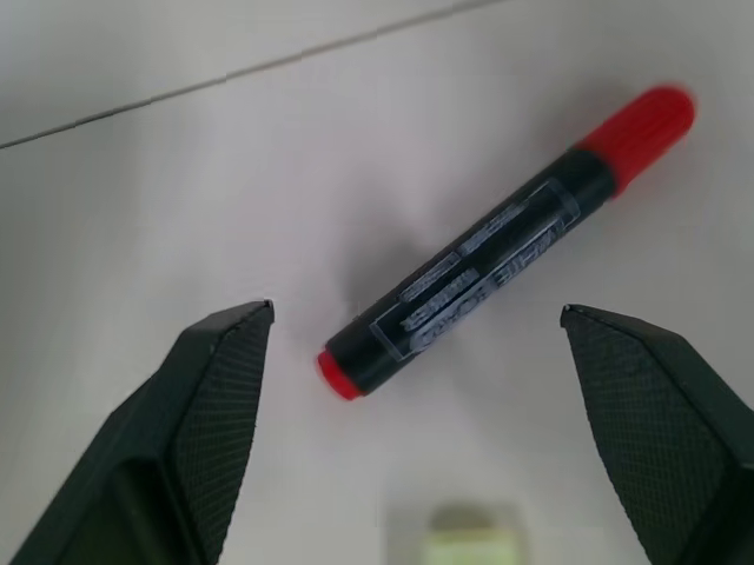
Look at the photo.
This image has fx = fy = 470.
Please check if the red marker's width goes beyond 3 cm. no
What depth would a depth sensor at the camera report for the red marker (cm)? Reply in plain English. 11.9 cm or so.
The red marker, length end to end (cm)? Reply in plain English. 12.1 cm or so.
